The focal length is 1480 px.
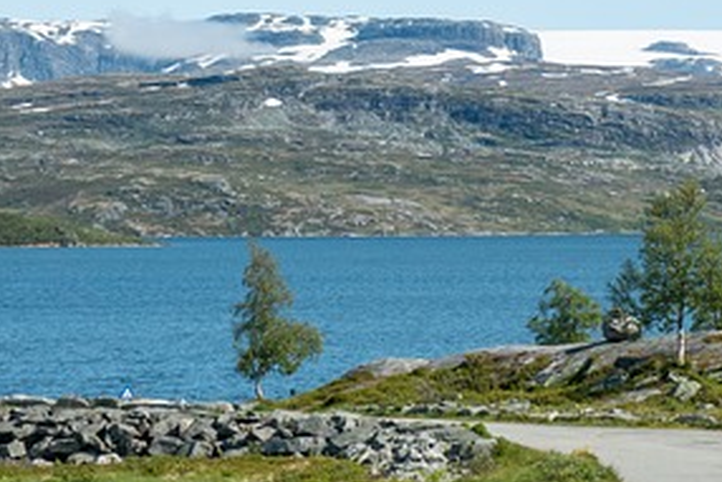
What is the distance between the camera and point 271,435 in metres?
57.0

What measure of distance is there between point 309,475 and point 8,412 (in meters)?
17.7

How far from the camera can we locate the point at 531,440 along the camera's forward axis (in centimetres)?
5770

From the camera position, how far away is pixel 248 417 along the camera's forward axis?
6024 centimetres

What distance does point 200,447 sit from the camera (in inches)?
2223

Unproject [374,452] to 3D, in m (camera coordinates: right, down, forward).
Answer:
(0.50, 7.39, 52.12)

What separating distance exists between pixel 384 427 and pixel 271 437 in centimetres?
467

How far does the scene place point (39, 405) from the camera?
224 feet

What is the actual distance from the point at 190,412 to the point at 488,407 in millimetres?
18371

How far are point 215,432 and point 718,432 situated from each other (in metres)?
20.1

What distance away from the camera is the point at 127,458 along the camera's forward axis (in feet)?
182

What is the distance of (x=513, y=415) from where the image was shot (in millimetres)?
71277

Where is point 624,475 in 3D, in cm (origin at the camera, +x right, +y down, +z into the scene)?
(781, 694, 4390)

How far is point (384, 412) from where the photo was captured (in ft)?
249

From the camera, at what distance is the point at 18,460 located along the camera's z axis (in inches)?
2181

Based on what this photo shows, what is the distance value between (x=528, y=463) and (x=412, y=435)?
7.98 m

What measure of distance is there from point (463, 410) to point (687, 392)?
12.8 m

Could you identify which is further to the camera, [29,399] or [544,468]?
[29,399]

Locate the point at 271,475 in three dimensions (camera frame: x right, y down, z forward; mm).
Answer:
(-2936, 7737, 49497)
